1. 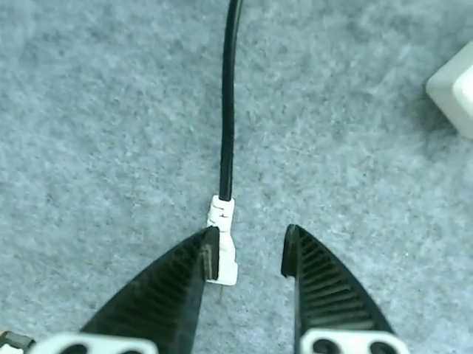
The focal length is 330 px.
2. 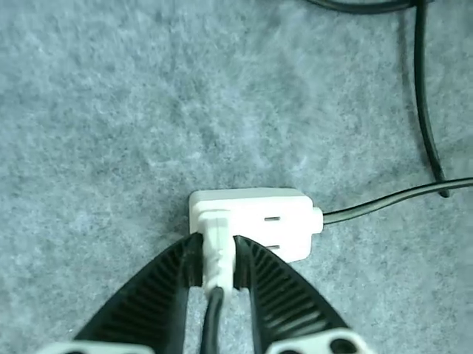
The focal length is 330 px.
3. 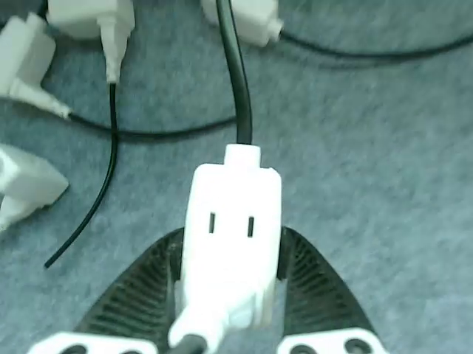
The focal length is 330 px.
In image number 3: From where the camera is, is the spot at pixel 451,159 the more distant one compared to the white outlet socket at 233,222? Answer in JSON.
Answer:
{"estimate": true}
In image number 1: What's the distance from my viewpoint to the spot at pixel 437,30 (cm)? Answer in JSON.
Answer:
{"estimate_cm": 12}
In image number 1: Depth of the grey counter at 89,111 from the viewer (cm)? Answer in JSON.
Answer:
{"estimate_cm": 14}
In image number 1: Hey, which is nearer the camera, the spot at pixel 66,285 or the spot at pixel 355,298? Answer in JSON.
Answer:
{"estimate": "spot at pixel 355,298"}
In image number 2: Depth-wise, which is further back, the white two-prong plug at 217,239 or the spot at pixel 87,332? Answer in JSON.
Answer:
{"estimate": "white two-prong plug at 217,239"}
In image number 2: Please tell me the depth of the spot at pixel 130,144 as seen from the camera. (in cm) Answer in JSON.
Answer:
{"estimate_cm": 11}
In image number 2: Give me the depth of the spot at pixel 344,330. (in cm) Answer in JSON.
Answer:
{"estimate_cm": 8}
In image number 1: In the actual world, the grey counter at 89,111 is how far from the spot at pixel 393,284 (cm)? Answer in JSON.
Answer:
{"estimate_cm": 16}
